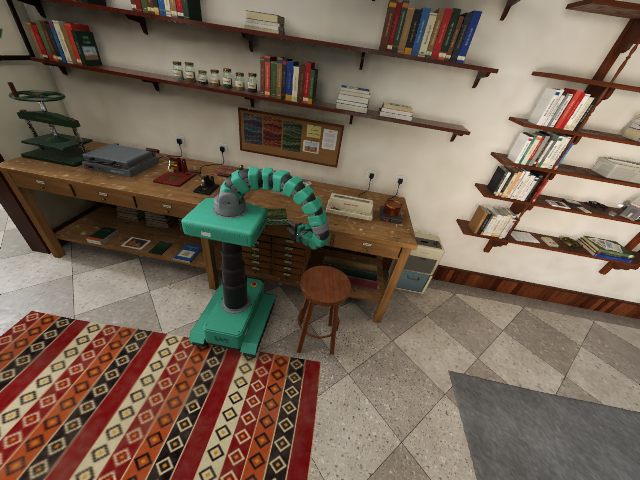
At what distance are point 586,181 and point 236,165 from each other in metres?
2.779

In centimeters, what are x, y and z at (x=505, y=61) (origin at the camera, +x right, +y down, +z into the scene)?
(116.6, -112.2, 165.0)

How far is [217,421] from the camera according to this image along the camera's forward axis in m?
1.487

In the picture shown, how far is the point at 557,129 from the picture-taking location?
163.2 cm

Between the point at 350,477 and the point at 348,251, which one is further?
the point at 348,251

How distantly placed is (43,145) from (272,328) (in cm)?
208.6

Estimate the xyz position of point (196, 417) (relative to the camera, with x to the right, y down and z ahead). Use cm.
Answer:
(-70.1, 100.7, 149.0)

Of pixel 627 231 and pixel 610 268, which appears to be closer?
pixel 627 231

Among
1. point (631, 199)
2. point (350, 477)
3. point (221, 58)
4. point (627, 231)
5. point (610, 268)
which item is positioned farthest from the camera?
point (610, 268)

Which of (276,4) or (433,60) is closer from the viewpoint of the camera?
(433,60)

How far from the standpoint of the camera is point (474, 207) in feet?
7.302

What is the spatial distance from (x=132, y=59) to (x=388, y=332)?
2.858 m

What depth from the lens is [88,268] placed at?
7.377 ft

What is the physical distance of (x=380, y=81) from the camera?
1.806m

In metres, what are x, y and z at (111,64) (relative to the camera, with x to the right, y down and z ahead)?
(-1.580, -1.330, 1.990)

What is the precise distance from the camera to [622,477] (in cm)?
151.5

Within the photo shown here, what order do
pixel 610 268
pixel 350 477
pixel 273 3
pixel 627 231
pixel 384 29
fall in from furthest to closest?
pixel 610 268
pixel 627 231
pixel 273 3
pixel 384 29
pixel 350 477

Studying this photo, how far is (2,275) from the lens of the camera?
2082 millimetres

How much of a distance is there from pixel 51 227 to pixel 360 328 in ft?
9.234

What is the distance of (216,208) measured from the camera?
1386mm

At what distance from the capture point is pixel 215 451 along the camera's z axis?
1.380m

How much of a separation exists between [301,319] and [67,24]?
2553 millimetres

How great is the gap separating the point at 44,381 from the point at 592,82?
3.583 meters
